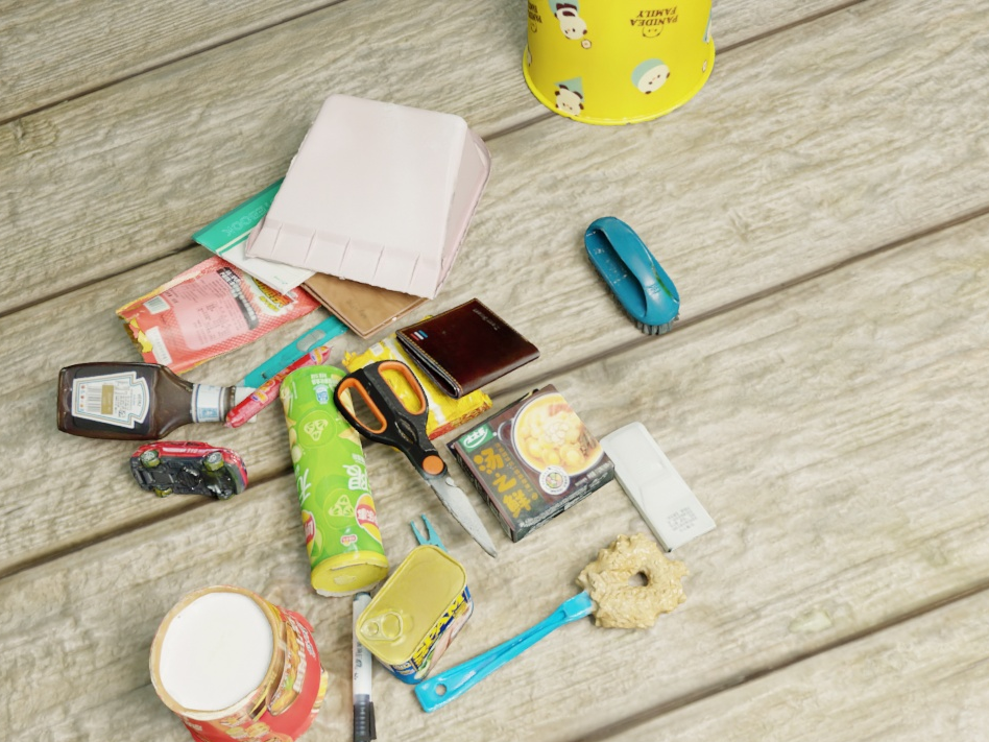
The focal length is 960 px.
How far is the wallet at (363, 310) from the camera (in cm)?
103.0
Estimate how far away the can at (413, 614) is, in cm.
81.5
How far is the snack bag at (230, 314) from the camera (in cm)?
104.1
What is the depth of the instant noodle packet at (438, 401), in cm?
95.8
